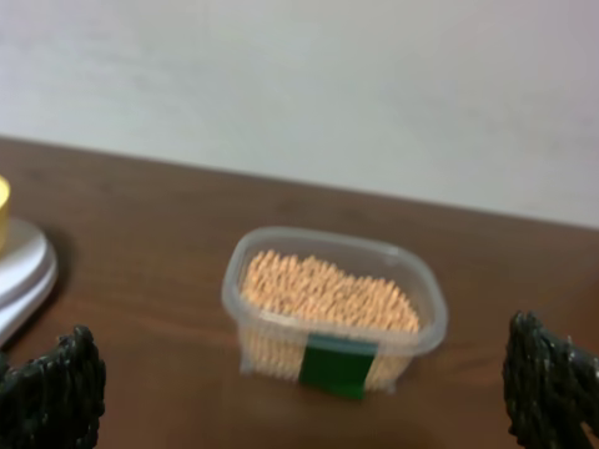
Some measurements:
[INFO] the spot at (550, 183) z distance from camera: 633 mm.
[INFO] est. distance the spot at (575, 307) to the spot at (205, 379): 413 mm.
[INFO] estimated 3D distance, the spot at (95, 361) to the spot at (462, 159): 613 mm.
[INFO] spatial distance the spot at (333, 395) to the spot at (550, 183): 534 mm.
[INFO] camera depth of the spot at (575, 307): 456 mm.
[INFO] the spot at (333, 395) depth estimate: 296 mm.
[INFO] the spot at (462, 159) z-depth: 615 mm.
